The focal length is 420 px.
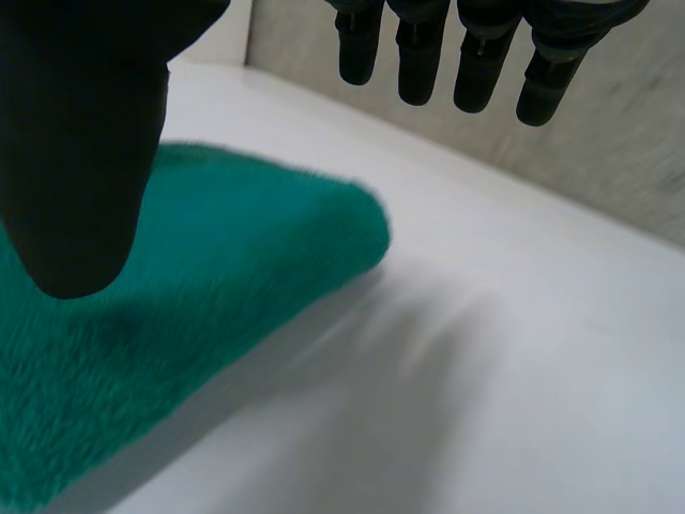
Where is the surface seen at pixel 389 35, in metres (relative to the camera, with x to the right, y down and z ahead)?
(0.083, -0.360, 0.694)

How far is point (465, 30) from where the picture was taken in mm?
620

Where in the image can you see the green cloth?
[161, 299]

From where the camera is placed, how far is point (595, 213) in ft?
1.879

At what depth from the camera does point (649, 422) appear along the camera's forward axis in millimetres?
218

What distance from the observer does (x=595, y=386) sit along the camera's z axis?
232 millimetres

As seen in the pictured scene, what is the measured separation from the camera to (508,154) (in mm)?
629

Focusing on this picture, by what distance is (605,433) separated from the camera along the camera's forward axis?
0.203 metres

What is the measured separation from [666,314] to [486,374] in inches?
8.74

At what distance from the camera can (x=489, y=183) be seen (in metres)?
0.560

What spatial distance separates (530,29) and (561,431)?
553 mm

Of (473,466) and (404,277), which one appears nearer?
(473,466)

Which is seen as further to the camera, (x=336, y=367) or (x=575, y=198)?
(x=575, y=198)

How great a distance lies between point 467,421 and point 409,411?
27mm

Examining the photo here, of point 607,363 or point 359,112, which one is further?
point 359,112

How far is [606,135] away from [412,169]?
0.266 m

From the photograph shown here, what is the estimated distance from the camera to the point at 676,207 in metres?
0.523

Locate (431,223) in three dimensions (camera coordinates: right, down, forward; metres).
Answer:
(0.083, -0.027, 0.378)
